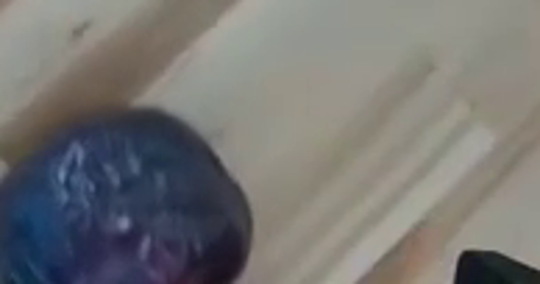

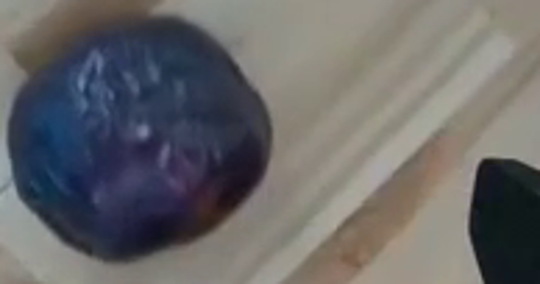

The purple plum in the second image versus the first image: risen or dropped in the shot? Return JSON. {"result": "risen"}
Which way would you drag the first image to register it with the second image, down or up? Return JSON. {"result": "up"}
